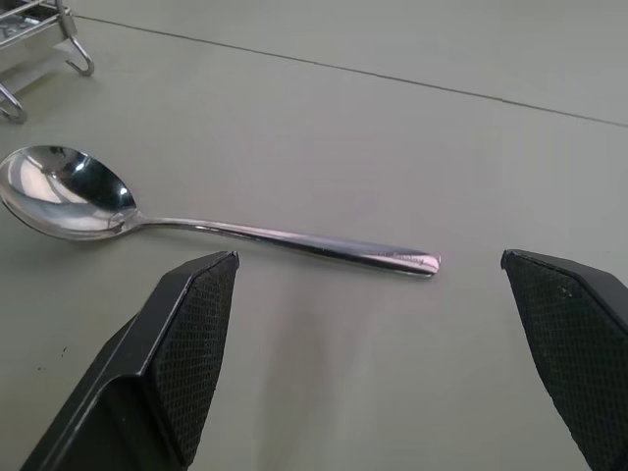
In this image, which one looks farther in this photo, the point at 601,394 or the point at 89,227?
the point at 89,227

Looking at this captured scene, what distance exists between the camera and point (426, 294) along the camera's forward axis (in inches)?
5.84

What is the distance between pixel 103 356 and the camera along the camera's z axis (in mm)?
59

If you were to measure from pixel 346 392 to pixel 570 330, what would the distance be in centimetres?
7.2

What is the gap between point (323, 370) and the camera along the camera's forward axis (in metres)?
0.129

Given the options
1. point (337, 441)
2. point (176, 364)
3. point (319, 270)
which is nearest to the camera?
point (176, 364)

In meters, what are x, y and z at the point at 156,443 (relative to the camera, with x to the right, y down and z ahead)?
(-0.025, 0.034, 0.062)

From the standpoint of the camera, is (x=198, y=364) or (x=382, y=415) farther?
(x=382, y=415)

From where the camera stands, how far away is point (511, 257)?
0.097 m

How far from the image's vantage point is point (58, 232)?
5.52 inches

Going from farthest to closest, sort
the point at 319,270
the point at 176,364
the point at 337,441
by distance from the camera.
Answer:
the point at 319,270 → the point at 337,441 → the point at 176,364

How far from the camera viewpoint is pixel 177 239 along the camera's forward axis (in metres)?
0.152

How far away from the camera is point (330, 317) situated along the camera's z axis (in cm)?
14.0

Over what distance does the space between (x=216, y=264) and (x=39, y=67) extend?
0.198 meters

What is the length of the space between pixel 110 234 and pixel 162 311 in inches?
3.91

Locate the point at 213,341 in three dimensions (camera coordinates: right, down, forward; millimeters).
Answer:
(-20, 22, 81)

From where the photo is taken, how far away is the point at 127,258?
0.472 ft

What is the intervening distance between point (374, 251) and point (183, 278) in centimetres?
9.7

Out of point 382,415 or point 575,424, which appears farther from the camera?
point 382,415

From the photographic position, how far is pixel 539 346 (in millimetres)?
84

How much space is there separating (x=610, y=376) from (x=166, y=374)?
73mm

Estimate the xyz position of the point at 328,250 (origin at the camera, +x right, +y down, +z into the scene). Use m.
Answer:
(0.007, 0.006, 0.156)

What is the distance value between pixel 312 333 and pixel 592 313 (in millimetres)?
86
